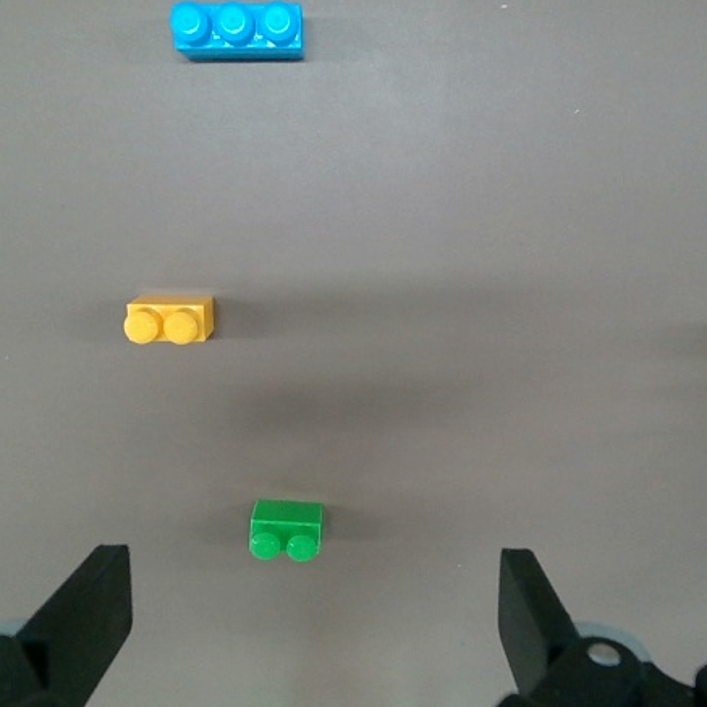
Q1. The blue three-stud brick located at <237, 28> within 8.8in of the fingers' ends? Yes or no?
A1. no

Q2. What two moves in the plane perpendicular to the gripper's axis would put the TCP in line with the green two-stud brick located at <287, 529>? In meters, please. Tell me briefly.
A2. Shift 0.05m to the left and 0.15m down.

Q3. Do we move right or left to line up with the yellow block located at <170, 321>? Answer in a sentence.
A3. To center on the yellow block located at <170, 321>, the arm must translate left.

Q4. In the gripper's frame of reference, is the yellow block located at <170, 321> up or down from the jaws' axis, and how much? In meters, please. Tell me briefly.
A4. The gripper should go 0.04m up.

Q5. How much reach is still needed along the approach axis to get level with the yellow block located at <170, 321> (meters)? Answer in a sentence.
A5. The yellow block located at <170, 321> lies ahead of the gripper tips, along the gripper axis, by 0.33m.

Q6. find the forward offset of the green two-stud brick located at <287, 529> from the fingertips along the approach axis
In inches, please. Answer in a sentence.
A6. The fingertips would come level with the green two-stud brick located at <287, 529> after a forward move of 15in.

